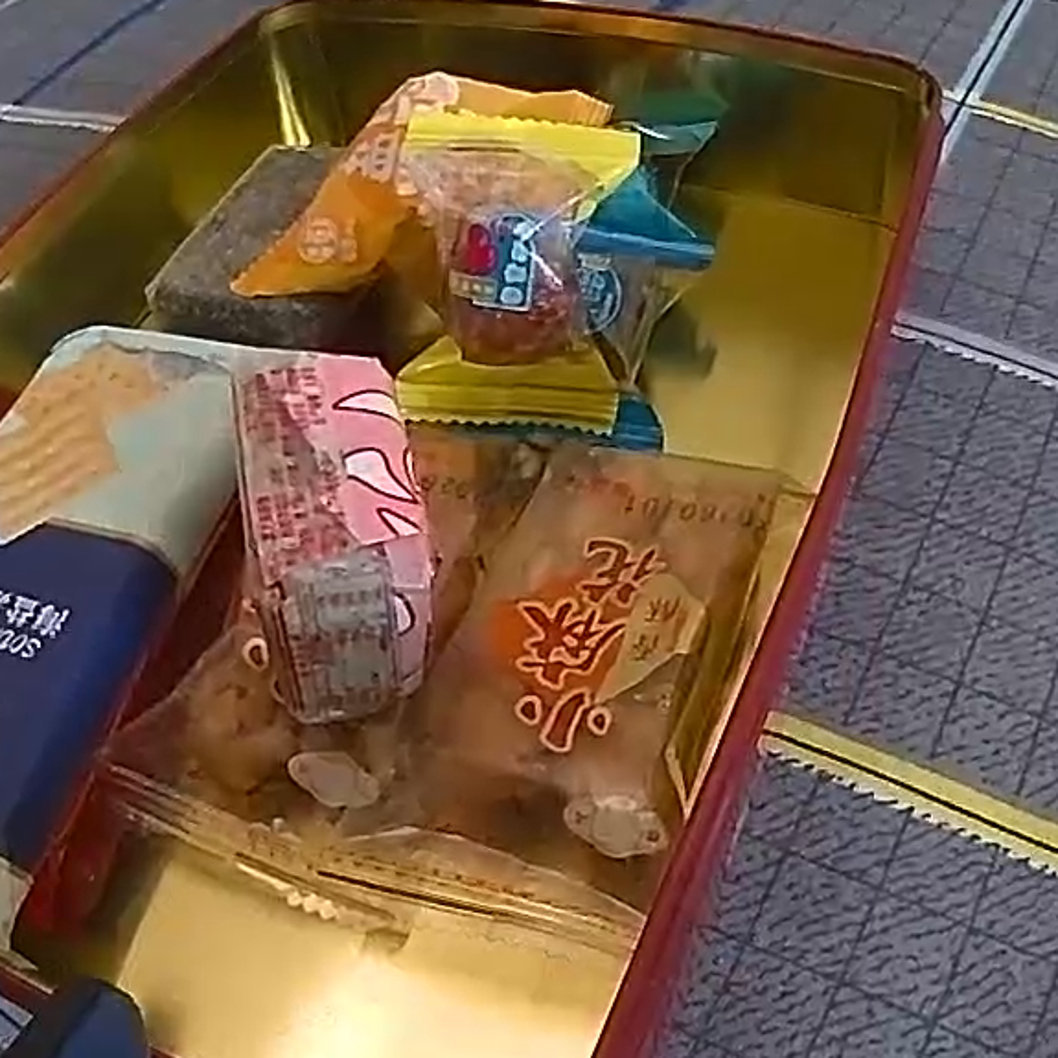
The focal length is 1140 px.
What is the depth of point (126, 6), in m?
0.376
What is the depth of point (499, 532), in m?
0.192
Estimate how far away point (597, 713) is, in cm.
16.5
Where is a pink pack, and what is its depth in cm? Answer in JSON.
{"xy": [328, 541], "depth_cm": 14.8}
